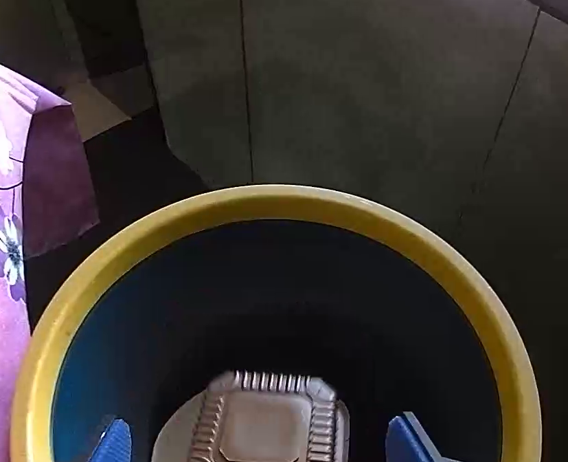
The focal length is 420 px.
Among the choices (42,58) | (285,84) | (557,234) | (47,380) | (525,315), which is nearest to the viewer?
(47,380)

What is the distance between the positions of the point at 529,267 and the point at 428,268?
26.8 cm

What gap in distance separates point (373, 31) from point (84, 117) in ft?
4.029

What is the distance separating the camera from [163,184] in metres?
1.104

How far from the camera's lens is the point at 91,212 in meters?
0.544

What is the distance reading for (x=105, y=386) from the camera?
20.2 cm

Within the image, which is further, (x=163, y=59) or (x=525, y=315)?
(x=163, y=59)

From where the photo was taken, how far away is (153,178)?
44.22 inches

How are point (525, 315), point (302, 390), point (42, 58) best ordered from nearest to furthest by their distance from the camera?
point (302, 390)
point (525, 315)
point (42, 58)

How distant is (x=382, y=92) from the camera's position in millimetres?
458

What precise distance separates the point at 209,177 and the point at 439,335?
882 millimetres

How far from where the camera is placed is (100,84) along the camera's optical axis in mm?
1478

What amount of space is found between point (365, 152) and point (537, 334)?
0.306m

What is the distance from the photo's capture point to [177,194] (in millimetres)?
1070

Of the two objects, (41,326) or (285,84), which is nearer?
(41,326)

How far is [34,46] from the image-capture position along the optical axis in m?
1.384

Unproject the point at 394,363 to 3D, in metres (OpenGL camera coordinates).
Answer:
(0.066, -0.075, -0.233)

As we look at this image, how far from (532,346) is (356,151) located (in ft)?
1.085

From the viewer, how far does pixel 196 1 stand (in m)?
0.638

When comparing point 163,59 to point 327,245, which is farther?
point 163,59

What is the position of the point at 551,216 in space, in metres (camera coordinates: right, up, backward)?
(0.254, 0.027, -0.347)

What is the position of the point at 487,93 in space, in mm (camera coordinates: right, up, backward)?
(187, 134, -347)

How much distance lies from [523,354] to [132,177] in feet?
3.673
